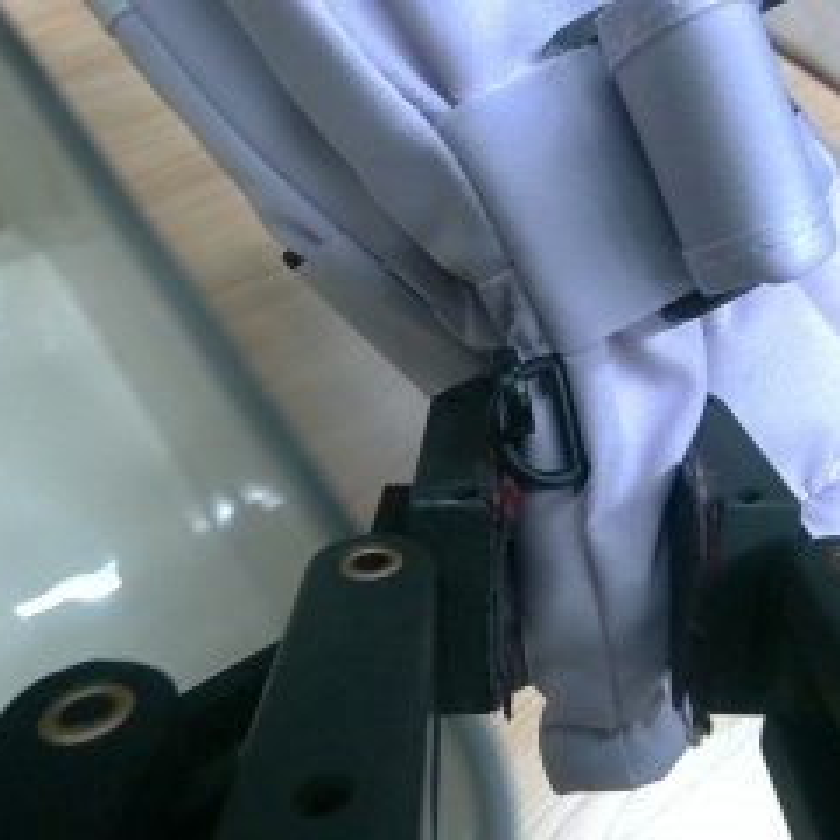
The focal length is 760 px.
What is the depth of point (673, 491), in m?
0.088
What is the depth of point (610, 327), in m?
0.082
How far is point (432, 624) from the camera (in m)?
0.065
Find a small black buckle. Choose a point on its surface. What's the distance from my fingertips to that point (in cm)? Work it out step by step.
Where the fingertips would meet: pixel (565, 471), depth ≈ 11.4 cm
Small black buckle: pixel (512, 421), depth ≈ 8.6 cm
Forward = object depth - fingertip depth = 8.6 - 11.4 = -2.8 cm
Right of the fingertips ≈ -0.8 cm
Down from the fingertips ≈ -0.7 cm
Distance = sqrt(forward^2 + right^2 + down^2) = sqrt((-2.8)^2 + (-0.8)^2 + (-0.7)^2) = 3.0 cm
